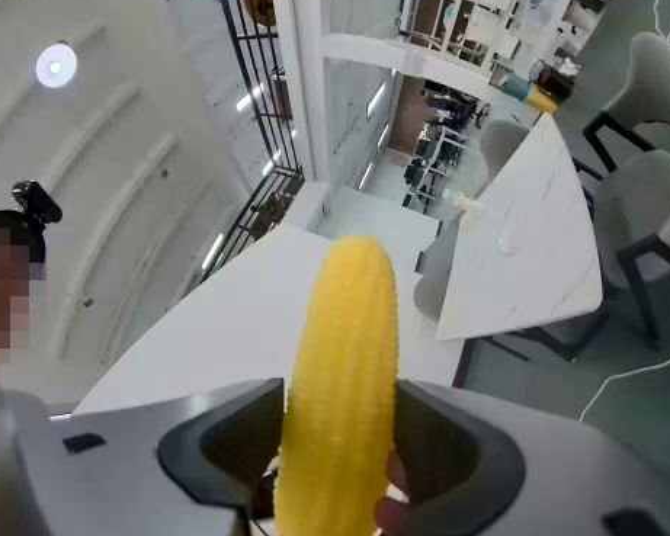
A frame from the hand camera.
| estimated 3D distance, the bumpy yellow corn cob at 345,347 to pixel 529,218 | 0.71 m |
